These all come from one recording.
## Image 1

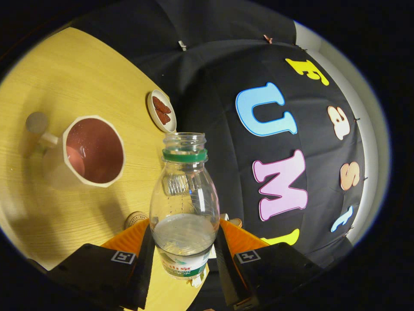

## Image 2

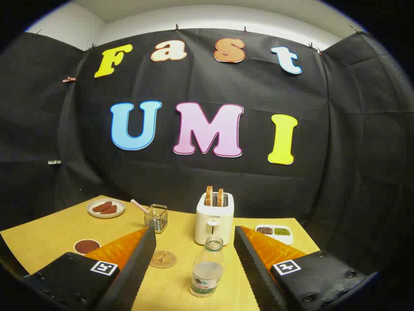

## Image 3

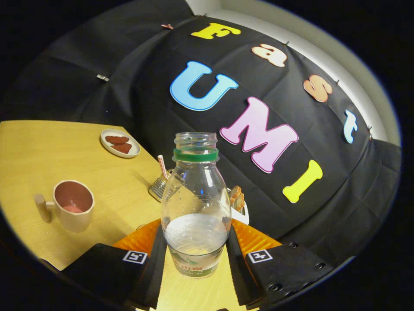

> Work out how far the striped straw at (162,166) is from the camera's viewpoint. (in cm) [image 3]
37.9 centimeters
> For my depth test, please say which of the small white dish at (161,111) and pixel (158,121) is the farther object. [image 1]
The small white dish at (161,111)
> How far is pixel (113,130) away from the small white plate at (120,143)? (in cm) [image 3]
11.4 centimeters
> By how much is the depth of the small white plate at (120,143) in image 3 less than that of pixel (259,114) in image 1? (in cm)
9.1 centimeters
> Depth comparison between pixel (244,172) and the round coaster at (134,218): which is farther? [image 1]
Pixel (244,172)
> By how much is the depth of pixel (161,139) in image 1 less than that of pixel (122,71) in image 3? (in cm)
19.7 centimeters
